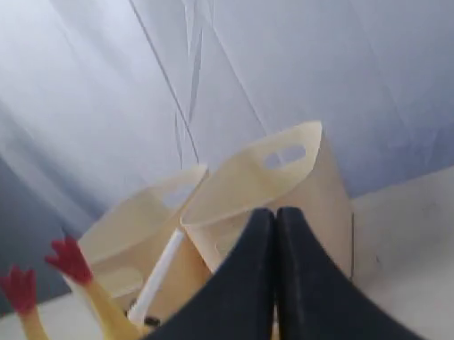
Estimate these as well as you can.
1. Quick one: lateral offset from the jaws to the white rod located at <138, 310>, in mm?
left by 134 mm
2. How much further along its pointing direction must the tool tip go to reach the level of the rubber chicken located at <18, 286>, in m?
0.192 m
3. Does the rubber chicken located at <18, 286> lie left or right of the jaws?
left
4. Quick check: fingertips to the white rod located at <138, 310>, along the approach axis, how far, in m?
0.251 m
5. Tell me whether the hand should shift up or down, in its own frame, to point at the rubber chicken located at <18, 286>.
down
